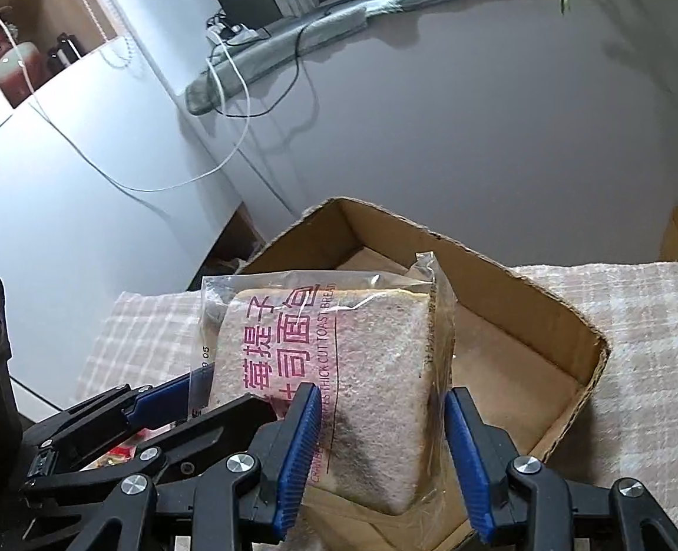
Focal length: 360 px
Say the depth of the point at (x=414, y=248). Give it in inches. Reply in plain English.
In this image, the depth of the point at (x=414, y=248) is roughly 10.6 in.
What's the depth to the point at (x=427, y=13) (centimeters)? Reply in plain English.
The range from the camera to the point at (x=427, y=13) is 42.5 cm.
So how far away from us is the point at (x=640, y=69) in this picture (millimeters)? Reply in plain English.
The distance between the lens and the point at (x=640, y=69) is 339 mm.
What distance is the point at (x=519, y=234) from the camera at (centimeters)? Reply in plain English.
The camera is separated from the point at (x=519, y=234) by 67.8 cm.
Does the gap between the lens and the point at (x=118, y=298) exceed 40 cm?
yes
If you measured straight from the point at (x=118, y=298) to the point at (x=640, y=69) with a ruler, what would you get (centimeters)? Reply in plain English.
The estimated distance from the point at (x=640, y=69) to the point at (x=118, y=298) is 93.0 cm.
